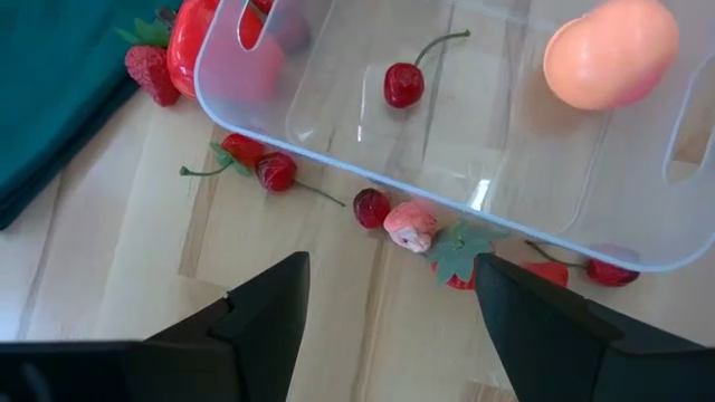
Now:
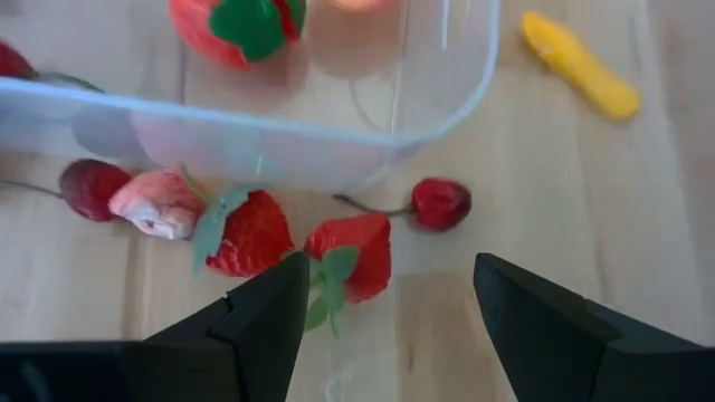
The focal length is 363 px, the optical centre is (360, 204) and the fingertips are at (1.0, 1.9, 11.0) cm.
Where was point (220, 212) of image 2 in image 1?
[461, 247]
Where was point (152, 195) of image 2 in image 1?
[417, 226]
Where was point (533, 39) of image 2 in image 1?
out of view
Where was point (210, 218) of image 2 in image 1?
[449, 247]
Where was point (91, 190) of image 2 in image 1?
[374, 211]
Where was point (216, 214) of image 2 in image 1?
[455, 247]
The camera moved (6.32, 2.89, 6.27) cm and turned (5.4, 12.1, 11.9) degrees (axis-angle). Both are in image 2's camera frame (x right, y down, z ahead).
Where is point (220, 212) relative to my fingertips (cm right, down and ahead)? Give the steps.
Match in image 1: (461, 247)
Lens distortion: small
Corrected for the turn = (461, 247) rotated by (-5.4, -12.1, -11.9) degrees = (393, 266)
Shift in x = 393 − 220 = 173 px
Pixels from centre = 393 − 360 = 33 px
Depth = (focal length × move right − pixels from centre × move ahead) / shift = (363 × 6.32 − 33 × 6.27) / 173 = (2294.16 − 206.91) / 173 = 2087.25 / 173 = 12.1 cm
Right of the camera = (x − centre x) × depth / focal length = (220 − 360) × 12.1 / 363 = -4.7 cm
Down from the camera = (y − centre y) × depth / focal length = (212 − 204) × 12.1 / 363 = 0.3 cm
From the fingertips = (right, down, depth) − fingertips = (-4.7, 0.3, 12.1) − (1.0, 1.9, 11.0) = (-5.7, -1.6, 1.1) cm
Would the fingertips close on that exact spot? no
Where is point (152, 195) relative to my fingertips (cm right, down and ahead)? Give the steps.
Match in image 1: (417, 226)
Lens distortion: small
Corrected for the turn = (417, 226) rotated by (-5.4, -12.1, -11.9) degrees = (347, 256)
Shift in x = 347 − 152 = 195 px
Pixels from centre = 347 − 360 = -13 px
Depth = (focal length × move right − pixels from centre × move ahead) / shift = (363 × 6.32 − (-13) × 6.27) / 195 = (2294.16 − (-81.51)) / 195 = 2375.67 / 195 = 12.2 cm
Right of the camera = (x − centre x) × depth / focal length = (152 − 360) × 12.2 / 363 = -7.0 cm
Down from the camera = (y − centre y) × depth / focal length = (195 − 204) × 12.2 / 363 = -0.3 cm
From the fingertips = (right, down, depth) − fingertips = (-7.0, -0.3, 12.2) − (1.0, 1.9, 11.0) = (-8.0, -2.2, 1.2) cm
Would the fingertips close on that exact spot? no
